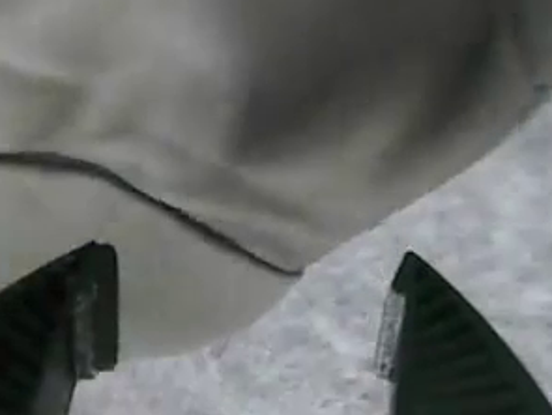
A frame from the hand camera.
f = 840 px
1. The spot at (431, 64) — depth?
About 131mm.
2. At what distance from the camera does the spot at (435, 64) appear?
About 131mm.
3. Is the spot at (378, 169) less than 70mm away from where the picture was taken? Reply YES or NO.
NO.
4. How far from the camera would you say the spot at (431, 174) is?
About 147mm.
5. How far away from the viewer does the spot at (19, 114) sit?
About 146mm.
6. Distance of the spot at (378, 169) relative to the spot at (472, 126)?
About 18mm.
7. What is the distance between the camera and the spot at (472, 126)?
About 139mm.
8. Has the spot at (146, 412) got more than 400mm of space between it and the camera? Reply YES or NO.
NO.
